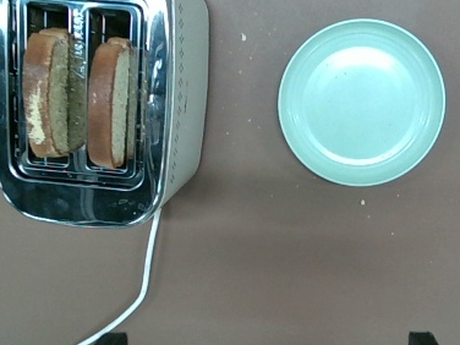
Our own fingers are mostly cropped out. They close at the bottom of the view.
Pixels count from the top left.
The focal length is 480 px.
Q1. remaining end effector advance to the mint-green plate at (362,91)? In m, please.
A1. 0.423 metres

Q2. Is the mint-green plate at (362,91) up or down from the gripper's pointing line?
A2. Up

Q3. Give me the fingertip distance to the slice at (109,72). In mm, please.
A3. 275 millimetres

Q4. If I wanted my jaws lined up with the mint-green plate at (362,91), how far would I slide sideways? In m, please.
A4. Right 0.086 metres

